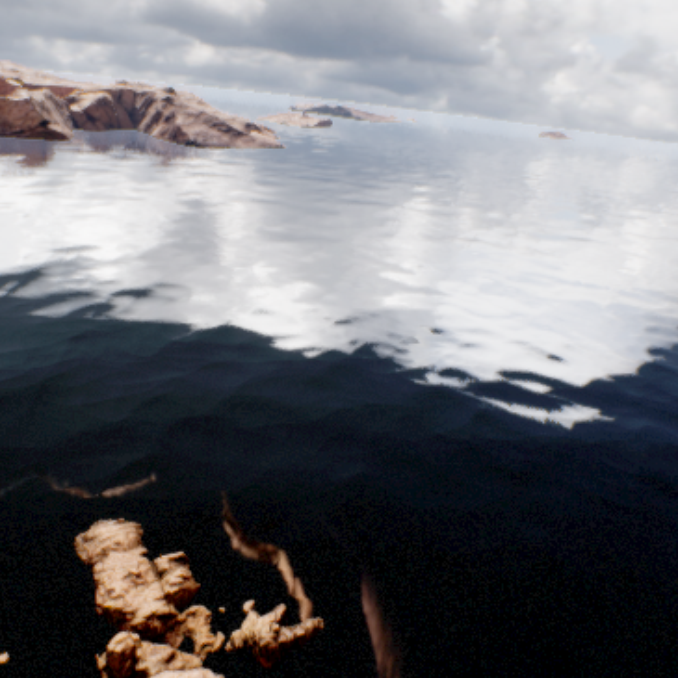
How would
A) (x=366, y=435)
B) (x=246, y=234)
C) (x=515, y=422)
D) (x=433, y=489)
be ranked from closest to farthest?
(x=433, y=489) < (x=366, y=435) < (x=515, y=422) < (x=246, y=234)

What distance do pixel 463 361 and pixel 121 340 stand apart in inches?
941

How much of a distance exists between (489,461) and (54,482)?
21532 mm

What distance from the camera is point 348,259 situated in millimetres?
64086

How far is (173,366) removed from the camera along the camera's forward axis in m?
36.2

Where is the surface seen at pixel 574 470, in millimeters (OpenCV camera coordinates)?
(12164, 6930, 32682)

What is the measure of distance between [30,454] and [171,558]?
9.99 meters

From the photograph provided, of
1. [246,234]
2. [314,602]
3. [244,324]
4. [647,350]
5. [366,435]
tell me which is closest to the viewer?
[314,602]

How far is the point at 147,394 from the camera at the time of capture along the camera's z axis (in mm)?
32661

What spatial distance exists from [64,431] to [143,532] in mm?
8411

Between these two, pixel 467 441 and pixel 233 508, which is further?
pixel 467 441

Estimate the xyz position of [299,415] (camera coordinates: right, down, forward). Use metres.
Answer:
(-2.29, 4.30, 33.36)

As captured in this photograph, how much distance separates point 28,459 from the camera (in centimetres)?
2586

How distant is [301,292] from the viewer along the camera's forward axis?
171 ft

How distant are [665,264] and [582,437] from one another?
5487cm

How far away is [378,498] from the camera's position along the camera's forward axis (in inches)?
1090

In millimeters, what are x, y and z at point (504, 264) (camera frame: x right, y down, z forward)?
(18477, -8414, 70625)

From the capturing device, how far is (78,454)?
26843 mm

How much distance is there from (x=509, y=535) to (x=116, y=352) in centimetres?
2509

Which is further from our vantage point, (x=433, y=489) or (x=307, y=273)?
(x=307, y=273)

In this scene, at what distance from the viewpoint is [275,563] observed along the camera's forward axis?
75.0 ft

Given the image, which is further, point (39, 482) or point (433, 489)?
point (433, 489)

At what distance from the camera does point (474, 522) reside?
89.7ft
